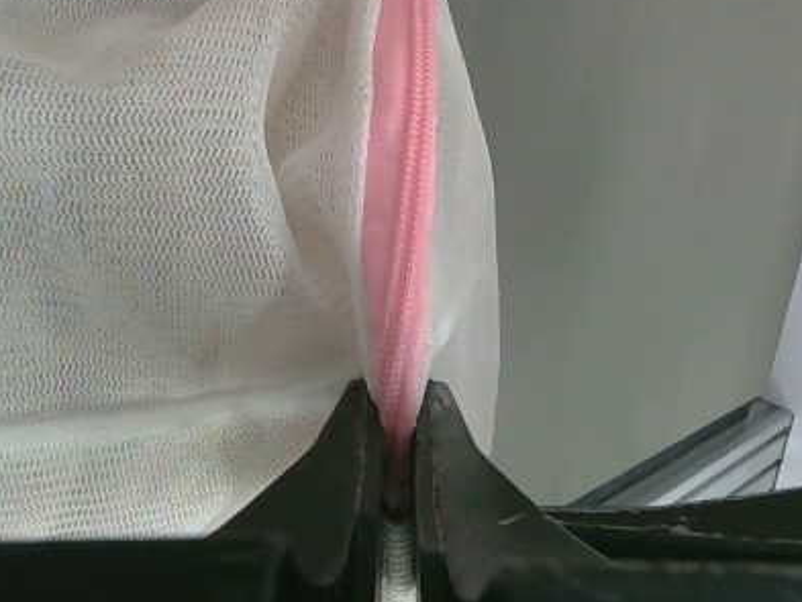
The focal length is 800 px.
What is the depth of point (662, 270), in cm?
41.3
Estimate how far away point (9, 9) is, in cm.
15.5
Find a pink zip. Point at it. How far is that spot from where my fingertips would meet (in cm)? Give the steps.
Where the fingertips would meet: pixel (399, 400), depth ≈ 14.9 cm
Pink zip: pixel (405, 117), depth ≈ 12.5 cm
Forward = object depth - fingertip depth = 12.5 - 14.9 = -2.4 cm
Right of the fingertips ≈ 0.1 cm
Down from the fingertips ≈ -4.7 cm
Total distance = sqrt(forward^2 + right^2 + down^2) = sqrt((-2.4)^2 + 0.1^2 + (-4.7)^2) = 5.3 cm
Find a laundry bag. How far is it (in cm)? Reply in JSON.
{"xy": [109, 154], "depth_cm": 14.5}
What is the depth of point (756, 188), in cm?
45.0
